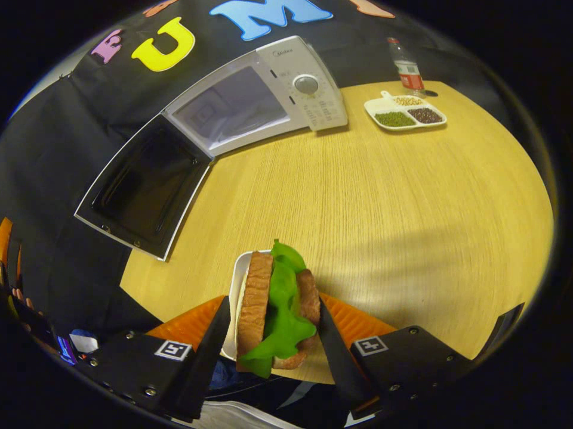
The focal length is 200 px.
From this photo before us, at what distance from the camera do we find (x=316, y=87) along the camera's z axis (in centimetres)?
25.6

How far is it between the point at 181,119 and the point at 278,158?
28.8 cm

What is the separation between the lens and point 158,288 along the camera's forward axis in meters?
0.338

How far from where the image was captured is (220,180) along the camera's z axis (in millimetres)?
443

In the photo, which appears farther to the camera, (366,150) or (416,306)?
(366,150)

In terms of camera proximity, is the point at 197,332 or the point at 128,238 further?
the point at 128,238

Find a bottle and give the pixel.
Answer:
(407, 66)

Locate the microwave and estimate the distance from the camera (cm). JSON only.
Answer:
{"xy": [253, 101], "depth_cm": 36.2}

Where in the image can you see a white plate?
(235, 298)

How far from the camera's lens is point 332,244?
24.1 centimetres

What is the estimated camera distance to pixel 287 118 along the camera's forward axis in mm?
367

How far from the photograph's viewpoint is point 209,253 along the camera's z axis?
1.069ft

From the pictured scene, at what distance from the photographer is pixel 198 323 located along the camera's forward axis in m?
0.087

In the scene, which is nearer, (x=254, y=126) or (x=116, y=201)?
(x=116, y=201)

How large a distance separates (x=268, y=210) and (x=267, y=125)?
23.5 centimetres

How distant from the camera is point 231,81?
0.293m

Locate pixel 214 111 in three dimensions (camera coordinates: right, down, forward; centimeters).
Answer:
(-16.7, -28.7, 38.1)

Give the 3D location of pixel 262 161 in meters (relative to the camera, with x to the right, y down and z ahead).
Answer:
(-0.050, -0.132, 0.405)

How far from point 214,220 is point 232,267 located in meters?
0.133

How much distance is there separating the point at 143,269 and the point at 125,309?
671 millimetres
